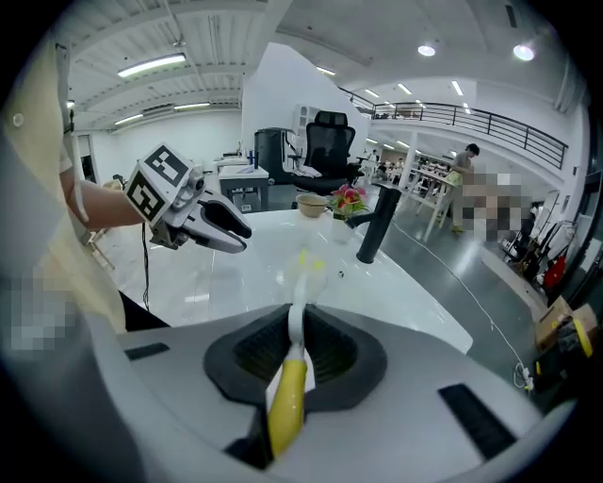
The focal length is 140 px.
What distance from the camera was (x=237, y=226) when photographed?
0.239m

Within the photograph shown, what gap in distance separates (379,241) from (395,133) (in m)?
6.465

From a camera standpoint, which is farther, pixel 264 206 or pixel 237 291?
pixel 264 206

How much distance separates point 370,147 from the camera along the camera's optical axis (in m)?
4.511

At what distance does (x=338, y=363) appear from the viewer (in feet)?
0.201

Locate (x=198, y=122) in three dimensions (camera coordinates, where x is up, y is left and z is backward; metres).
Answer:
(3.403, 3.081, -2.959)

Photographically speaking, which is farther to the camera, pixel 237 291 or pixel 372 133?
pixel 372 133

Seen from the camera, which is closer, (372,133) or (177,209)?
(177,209)

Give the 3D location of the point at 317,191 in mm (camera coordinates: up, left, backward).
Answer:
(395, -134, -1221)

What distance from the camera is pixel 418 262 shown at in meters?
1.206

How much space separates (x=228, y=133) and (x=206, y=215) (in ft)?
16.129

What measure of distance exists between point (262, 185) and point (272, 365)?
125.5cm

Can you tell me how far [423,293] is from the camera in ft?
0.779

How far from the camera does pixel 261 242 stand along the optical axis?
36.8cm

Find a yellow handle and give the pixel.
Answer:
(288,401)

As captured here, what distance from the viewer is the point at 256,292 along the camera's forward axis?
249 mm

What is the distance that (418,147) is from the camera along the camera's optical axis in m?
3.819

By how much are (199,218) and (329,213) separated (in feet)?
1.423
